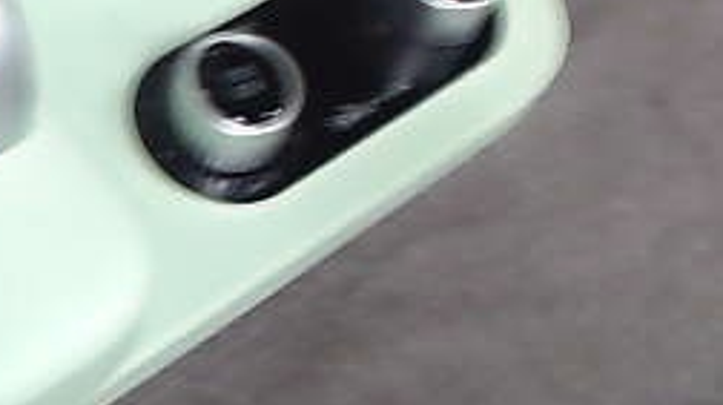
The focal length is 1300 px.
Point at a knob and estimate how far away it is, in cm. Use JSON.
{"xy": [233, 84], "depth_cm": 34.1}
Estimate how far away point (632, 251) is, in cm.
44.5
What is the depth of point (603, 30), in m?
0.49
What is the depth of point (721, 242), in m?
0.46
